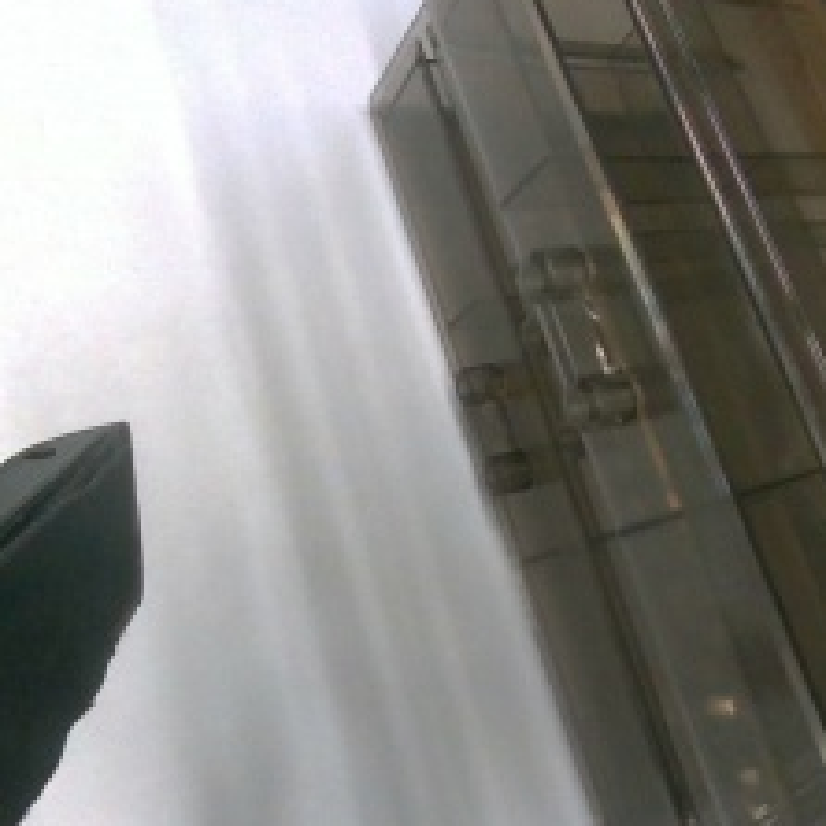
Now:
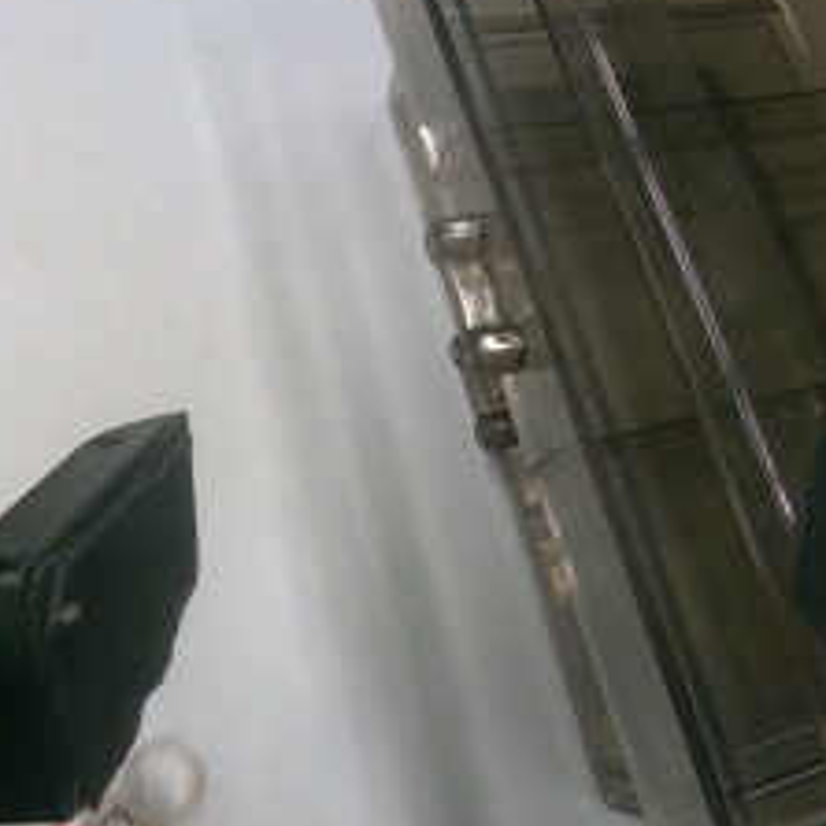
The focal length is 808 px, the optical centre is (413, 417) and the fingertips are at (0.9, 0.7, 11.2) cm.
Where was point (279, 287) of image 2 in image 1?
[257, 301]
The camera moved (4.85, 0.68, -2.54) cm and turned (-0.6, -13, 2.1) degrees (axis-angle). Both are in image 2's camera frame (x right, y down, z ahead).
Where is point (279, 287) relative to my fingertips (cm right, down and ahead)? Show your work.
Same point in image 1: (257, 301)
Lens distortion: small
Corrected for the turn = (257, 301) rotated by (0.6, 13, -2.1) degrees = (438, 297)
Shift in x = 438 - 279 = 159 px
Pixels from centre = 438 - 413 = 25 px
Depth = (focal length * move right - pixels from centre * move ahead) / shift = (808 * 4.85 - 25 * (-2.54)) / 159 = (3918.8 - (-63.5)) / 159 = 3982.3 / 159 = 25.0 cm
Right of the camera = (x - centre x) * depth / focal length = (279 - 413) * 25.0 / 808 = -4.1 cm
Down from the camera = (y - centre y) * depth / focal length = (287 - 417) * 25.0 / 808 = -4.0 cm
From the fingertips = (right, down, depth) - fingertips = (-4.1, -4.0, 25.0) - (0.9, 0.7, 11.2) = (-5.0, -4.7, 13.8) cm
If I closed now, would that point be between the fingertips? no
